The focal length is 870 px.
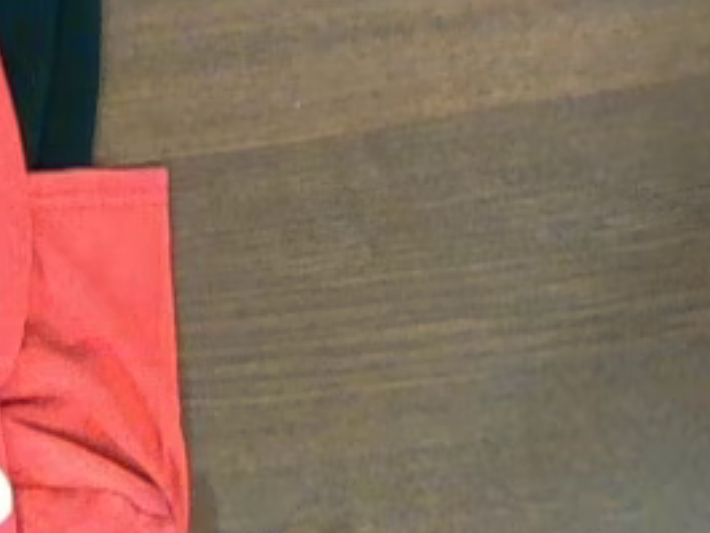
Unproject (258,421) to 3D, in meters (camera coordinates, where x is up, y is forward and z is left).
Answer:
(-0.062, 0.347, 0.039)

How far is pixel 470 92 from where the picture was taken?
0.356 metres

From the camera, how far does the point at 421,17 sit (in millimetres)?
359

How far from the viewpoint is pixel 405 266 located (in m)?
0.351

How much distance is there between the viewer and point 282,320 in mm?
350

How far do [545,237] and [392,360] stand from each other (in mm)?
78

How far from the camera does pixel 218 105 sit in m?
0.358

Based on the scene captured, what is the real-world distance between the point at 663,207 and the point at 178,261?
195 millimetres

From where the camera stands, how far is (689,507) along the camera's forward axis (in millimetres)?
341

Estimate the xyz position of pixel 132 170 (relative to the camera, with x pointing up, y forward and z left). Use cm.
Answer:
(4.0, 35.2, 9.2)

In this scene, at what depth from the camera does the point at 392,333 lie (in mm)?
349

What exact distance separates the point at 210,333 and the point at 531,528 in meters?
0.146

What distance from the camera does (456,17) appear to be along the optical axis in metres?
0.359

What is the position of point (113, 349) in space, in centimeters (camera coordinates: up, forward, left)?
(-3.3, 34.1, 9.6)

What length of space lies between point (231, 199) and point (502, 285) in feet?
0.375

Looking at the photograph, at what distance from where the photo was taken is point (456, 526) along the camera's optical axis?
34.2 cm

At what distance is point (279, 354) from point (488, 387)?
0.083 metres

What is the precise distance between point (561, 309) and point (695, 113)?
9.5 cm
